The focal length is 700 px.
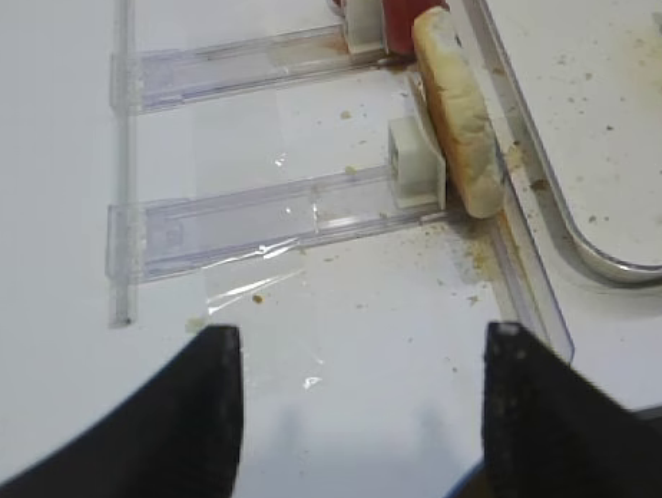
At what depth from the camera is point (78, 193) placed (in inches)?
13.71

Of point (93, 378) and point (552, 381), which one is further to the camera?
point (93, 378)

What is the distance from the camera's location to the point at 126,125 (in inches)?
14.45

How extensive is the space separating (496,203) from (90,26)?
0.270m

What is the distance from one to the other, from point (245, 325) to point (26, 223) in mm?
123

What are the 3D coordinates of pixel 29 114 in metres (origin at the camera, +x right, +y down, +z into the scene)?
(-0.160, -0.072, 0.378)

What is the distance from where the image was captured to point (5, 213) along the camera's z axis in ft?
1.137

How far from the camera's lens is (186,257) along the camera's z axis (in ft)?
1.061

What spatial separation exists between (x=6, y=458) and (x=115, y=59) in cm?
21.5

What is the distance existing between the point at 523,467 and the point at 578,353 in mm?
199

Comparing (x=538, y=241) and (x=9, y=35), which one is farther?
(x=9, y=35)

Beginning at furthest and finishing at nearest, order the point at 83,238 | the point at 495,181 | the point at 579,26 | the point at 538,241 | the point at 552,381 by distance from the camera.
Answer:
1. the point at 579,26
2. the point at 83,238
3. the point at 538,241
4. the point at 495,181
5. the point at 552,381

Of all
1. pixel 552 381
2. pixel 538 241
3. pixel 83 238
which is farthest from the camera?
pixel 83 238

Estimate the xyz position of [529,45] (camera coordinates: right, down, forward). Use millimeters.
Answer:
(105, -108, 365)

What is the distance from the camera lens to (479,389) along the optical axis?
0.917 ft

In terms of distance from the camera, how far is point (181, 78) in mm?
380

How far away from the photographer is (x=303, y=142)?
13.80 inches

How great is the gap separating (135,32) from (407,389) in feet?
0.849

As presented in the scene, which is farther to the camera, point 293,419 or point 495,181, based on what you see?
point 293,419

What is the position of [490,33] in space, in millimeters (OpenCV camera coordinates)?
(86, -116, 371)

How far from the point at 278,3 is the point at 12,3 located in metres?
0.162

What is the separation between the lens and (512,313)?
0.294 metres

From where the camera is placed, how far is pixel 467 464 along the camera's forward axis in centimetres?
26.6
